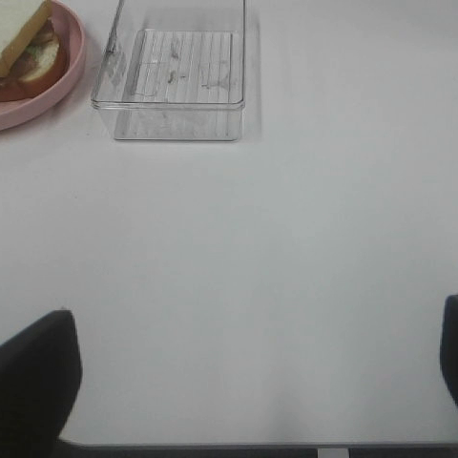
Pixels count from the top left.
[request] Distance and direction, both horizontal and vertical, from the gripper's aim to the sandwich at (x=7, y=52)?
[reply] Left: 0.225 m, up: 0.051 m.
[request] Distance from the jaw tips to the sandwich at (x=7, y=52) along the approach axis?
[reply] Around 0.382 m.
